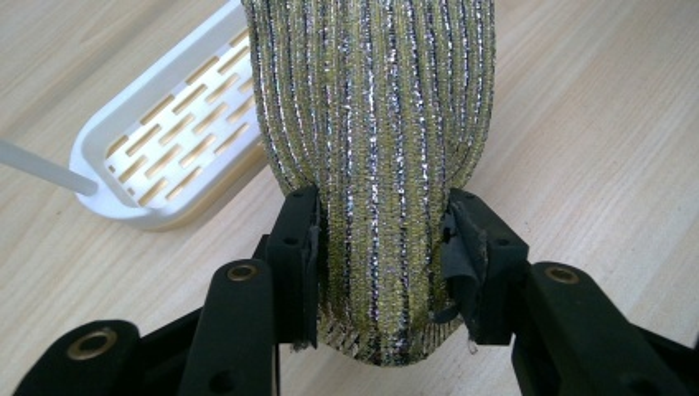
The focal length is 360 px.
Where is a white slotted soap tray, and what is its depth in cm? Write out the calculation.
Position in the image: (164, 147)
Edge pixels: (139, 78), (228, 182)
Size in pixels = √((228 - 139)² + (182 - 78)²) = 137 px
Actual size ≈ 7.0 cm
Depth = focal length × actual size / size in pixels = 360 × 7.0 / 137 = 18.4 cm
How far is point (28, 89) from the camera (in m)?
0.214
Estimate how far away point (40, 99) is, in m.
0.211
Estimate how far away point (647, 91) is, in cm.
18.2
